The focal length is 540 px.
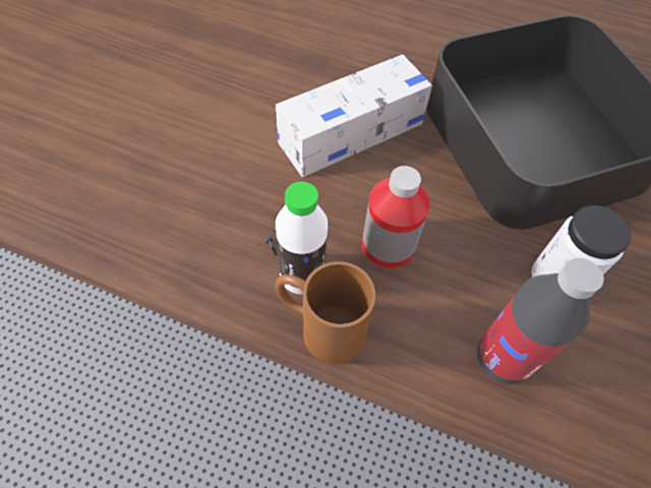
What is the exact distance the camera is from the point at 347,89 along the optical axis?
2.242 feet

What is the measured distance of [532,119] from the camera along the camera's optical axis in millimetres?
763

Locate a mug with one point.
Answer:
(333,303)

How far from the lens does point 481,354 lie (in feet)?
1.868

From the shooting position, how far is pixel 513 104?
777 mm

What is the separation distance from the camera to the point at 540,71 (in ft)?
2.672

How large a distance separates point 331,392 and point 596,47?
32.30 inches

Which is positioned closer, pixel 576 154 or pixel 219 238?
pixel 219 238

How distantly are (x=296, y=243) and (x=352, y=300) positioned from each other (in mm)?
101

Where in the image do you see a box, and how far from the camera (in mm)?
[352, 114], 662 mm

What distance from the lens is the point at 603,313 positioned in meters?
0.615

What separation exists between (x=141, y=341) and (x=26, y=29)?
676 mm

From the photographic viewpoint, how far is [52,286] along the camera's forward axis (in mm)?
1283

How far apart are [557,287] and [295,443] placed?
82.0cm

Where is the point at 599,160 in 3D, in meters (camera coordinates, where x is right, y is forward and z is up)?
(0.372, 0.728, 0.114)

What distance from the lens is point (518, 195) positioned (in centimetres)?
62.0

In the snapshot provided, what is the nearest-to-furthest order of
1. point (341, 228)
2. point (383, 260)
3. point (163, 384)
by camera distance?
point (383, 260) < point (341, 228) < point (163, 384)

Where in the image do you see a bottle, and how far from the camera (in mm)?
[301,233], 512 mm

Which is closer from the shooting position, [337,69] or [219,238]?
[219,238]

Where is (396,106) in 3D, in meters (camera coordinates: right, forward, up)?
(0.090, 0.687, 0.176)
